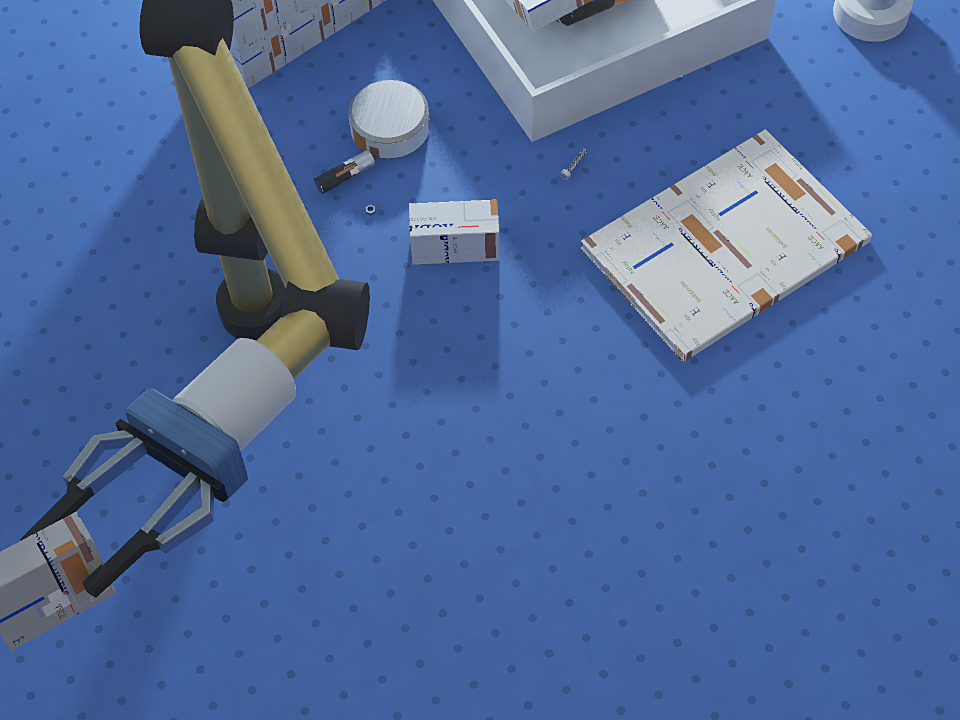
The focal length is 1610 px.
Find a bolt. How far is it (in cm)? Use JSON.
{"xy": [567, 172], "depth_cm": 168.1}
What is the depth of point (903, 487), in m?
1.503
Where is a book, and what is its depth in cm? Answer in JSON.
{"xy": [724, 244], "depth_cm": 162.9}
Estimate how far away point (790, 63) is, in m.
1.765
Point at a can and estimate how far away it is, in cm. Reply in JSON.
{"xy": [389, 119], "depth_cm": 169.0}
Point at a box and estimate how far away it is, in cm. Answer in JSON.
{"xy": [454, 232], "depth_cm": 159.6}
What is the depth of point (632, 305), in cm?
160.9
